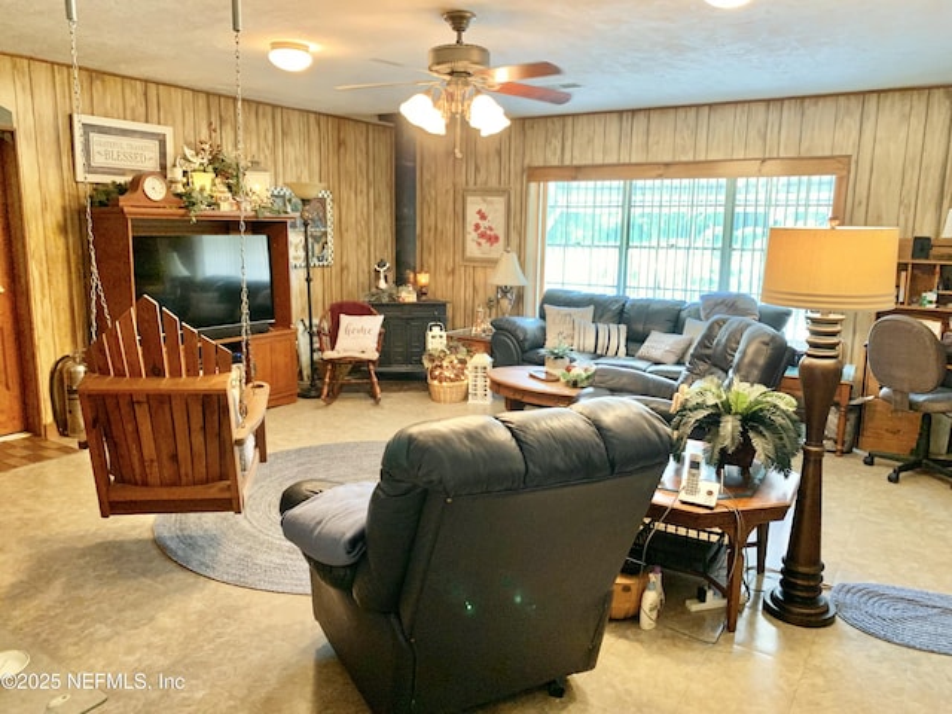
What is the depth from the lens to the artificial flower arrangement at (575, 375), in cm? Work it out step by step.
Opposite edges: (560, 374), (594, 374)
Physical span across the view ≈ 23.2 cm
Span in pixels = 594 − 560 = 34 px
Focal length ≈ 740 px
Depth = focal length × physical span / span in pixels = 740 × 23.2 / 34 = 504.9 cm
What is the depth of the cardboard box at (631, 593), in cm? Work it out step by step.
Opposite edges: (633, 574), (620, 620)
Physical span across the view ≈ 18.7 cm
Span in pixels = √((633 − 620)² + (620 − 574)²) = 48 px
Depth = focal length × physical span / span in pixels = 740 × 18.7 / 48 = 288.3 cm
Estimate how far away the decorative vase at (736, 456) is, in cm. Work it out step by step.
Opposite edges: (748, 436), (719, 475)
Physical span across the view ≈ 19.6 cm
Span in pixels = √((748 − 719)² + (475 − 436)²) = 49 px
Depth = focal length × physical span / span in pixels = 740 × 19.6 / 49 = 296.0 cm
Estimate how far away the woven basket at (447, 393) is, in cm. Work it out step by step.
Opposite edges: (428, 392), (467, 392)
Physical span across the view ≈ 34.0 cm
Span in pixels = 467 − 428 = 39 px
Depth = focal length × physical span / span in pixels = 740 × 34.0 / 39 = 645.1 cm
